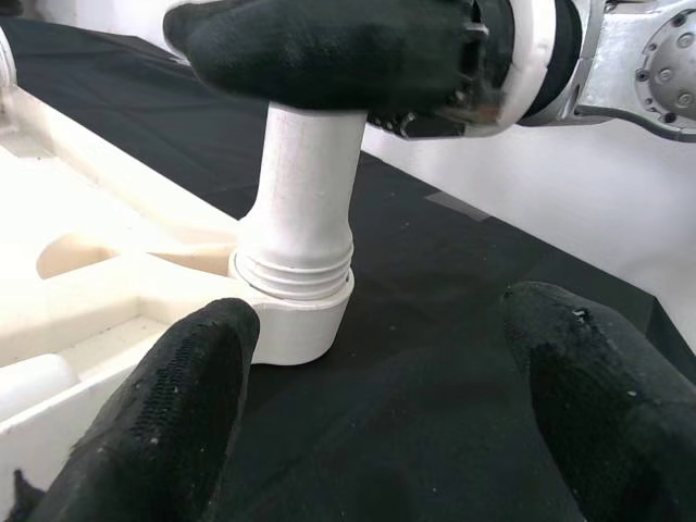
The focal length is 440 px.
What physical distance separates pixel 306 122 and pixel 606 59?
0.13 metres

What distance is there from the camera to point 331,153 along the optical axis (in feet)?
0.53

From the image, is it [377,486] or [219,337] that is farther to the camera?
[377,486]

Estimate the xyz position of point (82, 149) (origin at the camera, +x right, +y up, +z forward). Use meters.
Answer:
(-0.174, 0.072, 0.284)

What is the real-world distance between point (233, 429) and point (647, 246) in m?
0.39

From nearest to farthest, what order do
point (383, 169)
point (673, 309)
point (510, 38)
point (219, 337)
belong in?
point (219, 337) < point (510, 38) < point (673, 309) < point (383, 169)

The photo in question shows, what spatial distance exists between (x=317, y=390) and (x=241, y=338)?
0.382 feet

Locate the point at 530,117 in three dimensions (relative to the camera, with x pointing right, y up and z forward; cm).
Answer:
(7.9, 6.4, 19.8)

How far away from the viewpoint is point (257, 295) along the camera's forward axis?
0.591 feet

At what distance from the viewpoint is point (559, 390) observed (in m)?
0.07

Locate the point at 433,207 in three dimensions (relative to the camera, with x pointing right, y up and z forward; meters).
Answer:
(0.076, 0.051, 0.418)

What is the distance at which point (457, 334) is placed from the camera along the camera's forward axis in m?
0.26

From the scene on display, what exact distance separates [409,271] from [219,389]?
24.3 cm

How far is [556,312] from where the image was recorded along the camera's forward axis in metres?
0.08

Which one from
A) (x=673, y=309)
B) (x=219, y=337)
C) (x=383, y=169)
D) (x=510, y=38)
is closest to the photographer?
(x=219, y=337)

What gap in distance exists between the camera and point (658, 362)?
0.215 feet

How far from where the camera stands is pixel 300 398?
19.3cm

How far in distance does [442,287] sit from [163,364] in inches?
9.80

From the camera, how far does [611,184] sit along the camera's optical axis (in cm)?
37.1

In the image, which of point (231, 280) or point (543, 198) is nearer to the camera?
point (231, 280)

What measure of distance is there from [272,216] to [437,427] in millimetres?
117

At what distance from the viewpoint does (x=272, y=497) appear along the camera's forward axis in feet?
0.51
